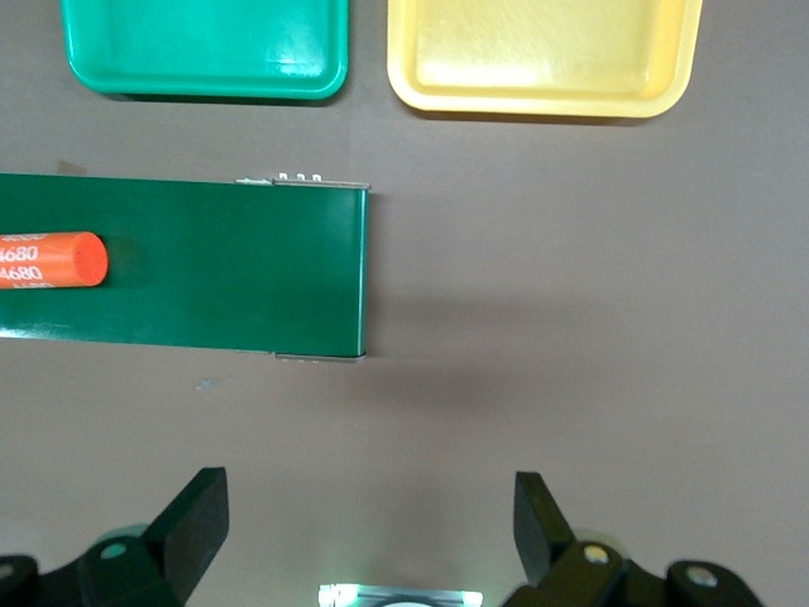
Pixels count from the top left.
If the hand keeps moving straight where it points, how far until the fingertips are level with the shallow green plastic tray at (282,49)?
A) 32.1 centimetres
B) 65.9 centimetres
A
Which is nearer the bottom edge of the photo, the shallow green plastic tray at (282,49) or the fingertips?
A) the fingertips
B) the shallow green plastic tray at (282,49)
A
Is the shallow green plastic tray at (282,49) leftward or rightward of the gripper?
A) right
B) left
B
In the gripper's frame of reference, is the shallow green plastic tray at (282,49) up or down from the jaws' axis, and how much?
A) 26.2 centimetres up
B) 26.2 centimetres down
A
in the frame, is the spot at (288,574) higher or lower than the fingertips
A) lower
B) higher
A
